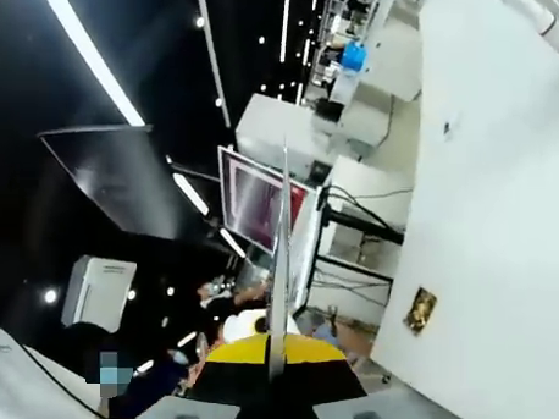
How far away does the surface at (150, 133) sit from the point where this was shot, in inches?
16.4 in.

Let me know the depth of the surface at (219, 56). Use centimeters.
325.6 cm.

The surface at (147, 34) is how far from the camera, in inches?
74.5 in.

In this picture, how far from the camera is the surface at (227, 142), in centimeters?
463.0 cm.

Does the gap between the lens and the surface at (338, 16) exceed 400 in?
No.

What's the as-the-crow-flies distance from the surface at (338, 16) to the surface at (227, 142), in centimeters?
360.8 cm.

